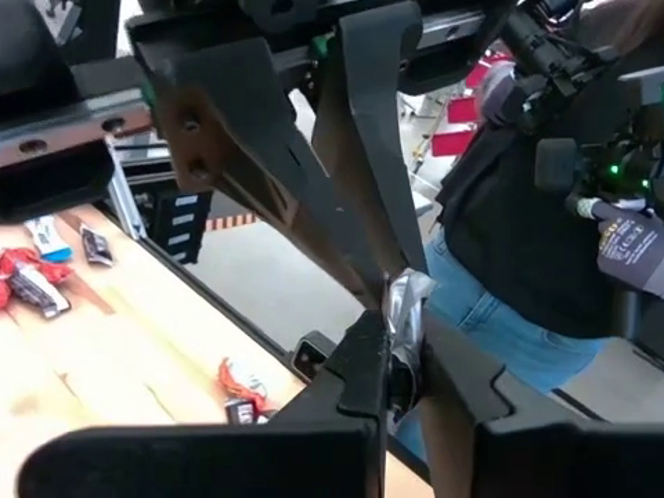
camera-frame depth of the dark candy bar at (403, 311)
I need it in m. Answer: Maybe 0.097 m.
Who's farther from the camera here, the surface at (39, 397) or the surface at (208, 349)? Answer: The surface at (208, 349) lies farther out.
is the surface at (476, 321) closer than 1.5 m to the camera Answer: Yes
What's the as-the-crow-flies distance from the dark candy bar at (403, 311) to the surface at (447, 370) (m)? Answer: My estimate is 0.025 m.
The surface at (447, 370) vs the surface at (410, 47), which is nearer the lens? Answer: The closer one is the surface at (447, 370).
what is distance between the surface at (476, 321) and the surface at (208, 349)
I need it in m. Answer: Around 0.512 m.
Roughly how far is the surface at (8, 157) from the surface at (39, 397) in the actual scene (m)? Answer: Estimated: 0.368 m.
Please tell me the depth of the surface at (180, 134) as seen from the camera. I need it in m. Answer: 0.123 m or so.
